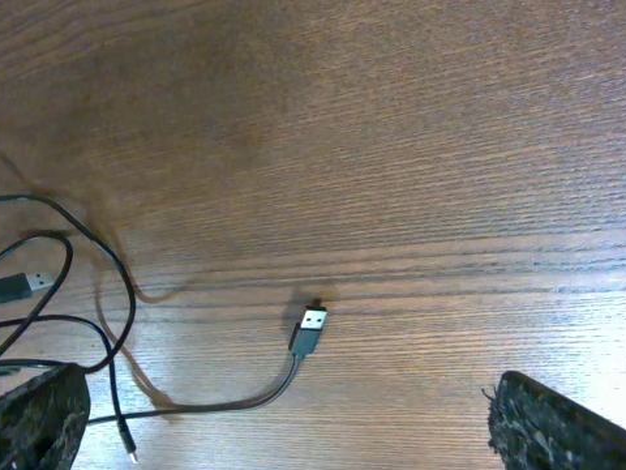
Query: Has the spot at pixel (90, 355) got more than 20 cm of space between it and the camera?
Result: yes
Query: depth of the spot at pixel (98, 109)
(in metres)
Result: 0.234
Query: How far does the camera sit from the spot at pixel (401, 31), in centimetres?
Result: 18.7
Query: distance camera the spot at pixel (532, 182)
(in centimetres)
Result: 19.0
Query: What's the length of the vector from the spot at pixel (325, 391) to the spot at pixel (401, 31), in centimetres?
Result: 19.1
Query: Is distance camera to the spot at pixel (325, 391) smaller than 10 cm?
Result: no
